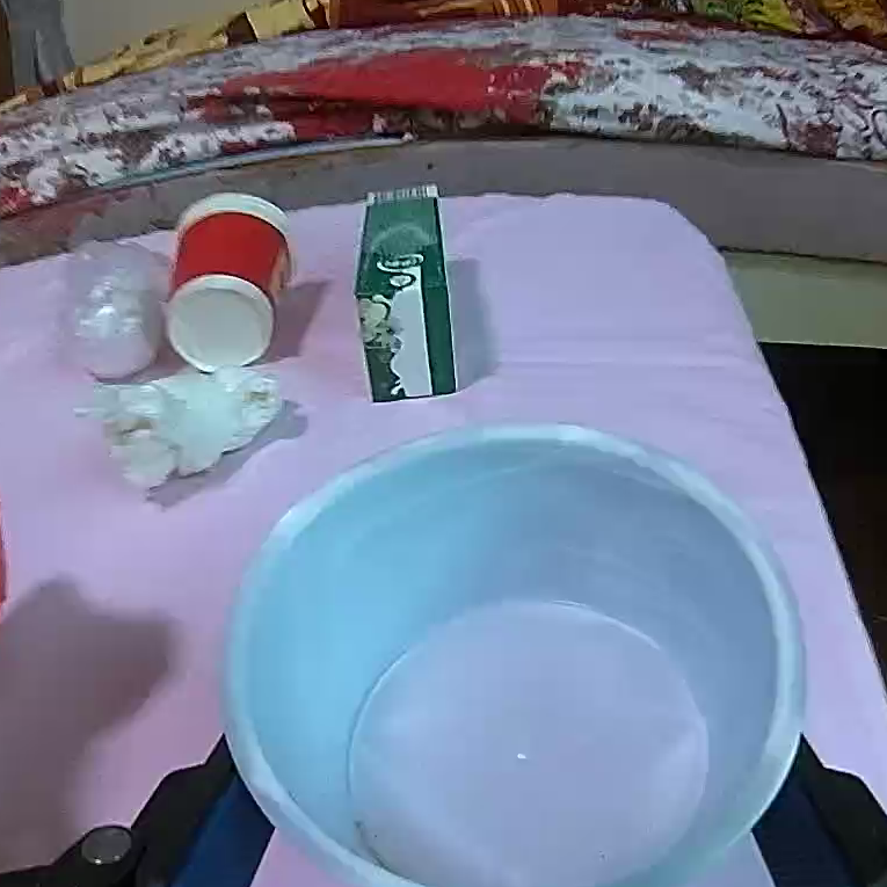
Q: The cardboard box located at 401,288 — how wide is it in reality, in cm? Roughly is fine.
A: 4 cm
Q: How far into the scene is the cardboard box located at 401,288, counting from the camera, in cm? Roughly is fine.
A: 26 cm
